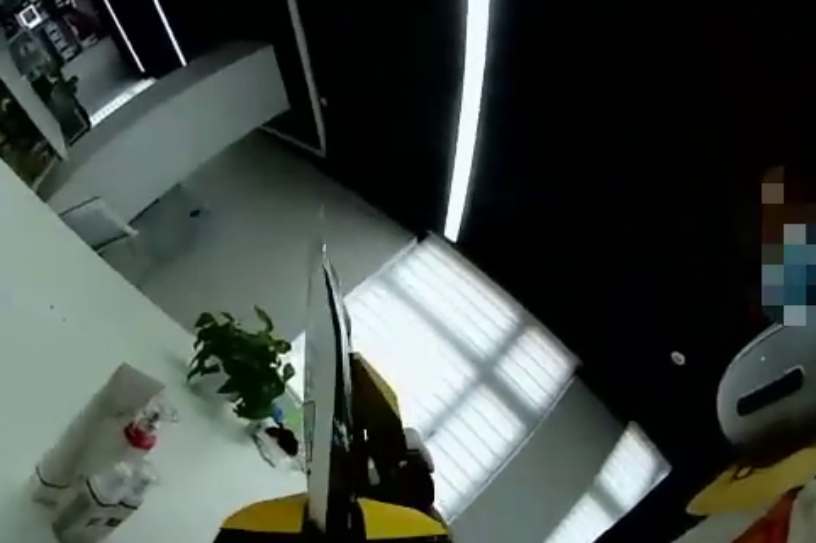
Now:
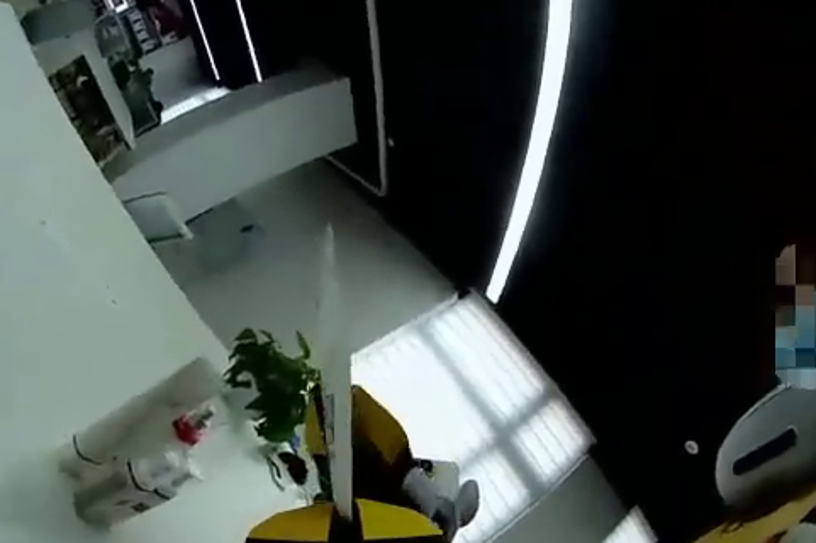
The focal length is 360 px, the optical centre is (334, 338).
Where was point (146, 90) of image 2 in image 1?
[72, 98]
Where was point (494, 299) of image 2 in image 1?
[453, 238]
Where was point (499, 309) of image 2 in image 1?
[460, 247]
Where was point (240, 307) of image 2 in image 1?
[199, 292]
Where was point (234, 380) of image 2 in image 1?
[203, 367]
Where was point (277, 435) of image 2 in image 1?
[257, 412]
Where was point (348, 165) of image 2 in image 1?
[285, 131]
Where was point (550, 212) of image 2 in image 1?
[496, 145]
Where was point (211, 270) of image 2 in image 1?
[162, 261]
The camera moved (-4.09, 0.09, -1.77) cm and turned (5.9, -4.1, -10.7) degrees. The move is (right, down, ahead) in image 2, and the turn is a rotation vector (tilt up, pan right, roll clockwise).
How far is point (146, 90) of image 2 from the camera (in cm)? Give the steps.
Same point in image 1: (72, 98)
Lens distortion: too large to triangulate
Estimated depth ≈ 274.5 cm
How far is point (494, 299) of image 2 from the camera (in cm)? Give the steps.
Same point in image 1: (453, 238)
Lens distortion: too large to triangulate
Estimated depth ≈ 261.8 cm
